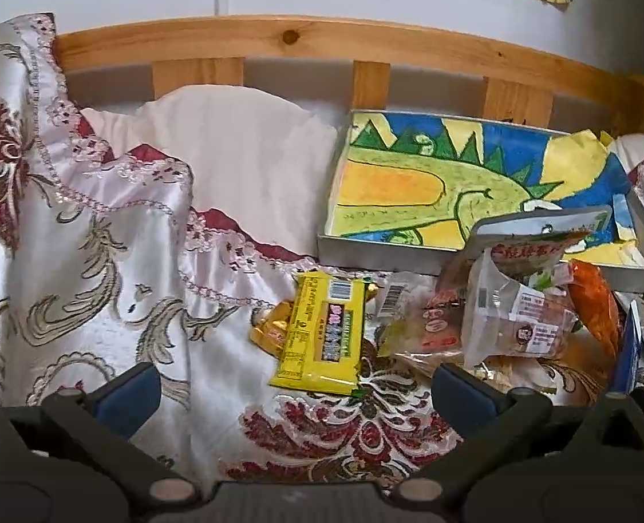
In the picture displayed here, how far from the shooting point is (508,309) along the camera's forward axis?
205 millimetres

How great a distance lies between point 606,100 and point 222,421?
70.5cm

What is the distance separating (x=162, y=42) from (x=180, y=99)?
0.314ft

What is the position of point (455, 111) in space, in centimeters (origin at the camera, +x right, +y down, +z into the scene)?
(19.3, -21.5, 56.2)

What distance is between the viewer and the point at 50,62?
0.394 metres

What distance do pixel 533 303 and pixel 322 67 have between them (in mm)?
422

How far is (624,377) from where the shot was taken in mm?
220

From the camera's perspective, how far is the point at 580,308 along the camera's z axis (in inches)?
10.25

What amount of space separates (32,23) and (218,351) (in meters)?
0.469

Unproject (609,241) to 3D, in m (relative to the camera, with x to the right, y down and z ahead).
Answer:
(0.317, -0.023, 0.387)

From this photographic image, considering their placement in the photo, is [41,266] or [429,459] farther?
[41,266]

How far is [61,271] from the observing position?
27.1 cm

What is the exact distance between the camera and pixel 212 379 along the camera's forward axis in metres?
0.269

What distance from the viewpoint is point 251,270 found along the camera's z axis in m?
0.365

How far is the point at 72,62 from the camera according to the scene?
0.457 metres

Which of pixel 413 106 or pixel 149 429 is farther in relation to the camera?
pixel 413 106

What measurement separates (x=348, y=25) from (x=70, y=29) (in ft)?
1.339

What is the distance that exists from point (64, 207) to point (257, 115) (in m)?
0.246

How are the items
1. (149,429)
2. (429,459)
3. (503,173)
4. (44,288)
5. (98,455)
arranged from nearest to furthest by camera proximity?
(98,455), (149,429), (429,459), (44,288), (503,173)

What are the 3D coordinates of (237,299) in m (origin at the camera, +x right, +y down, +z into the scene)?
(-0.068, 0.031, 0.338)

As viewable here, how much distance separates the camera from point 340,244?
0.365m

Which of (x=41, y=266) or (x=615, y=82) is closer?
(x=41, y=266)

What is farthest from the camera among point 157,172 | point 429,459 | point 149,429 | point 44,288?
point 157,172
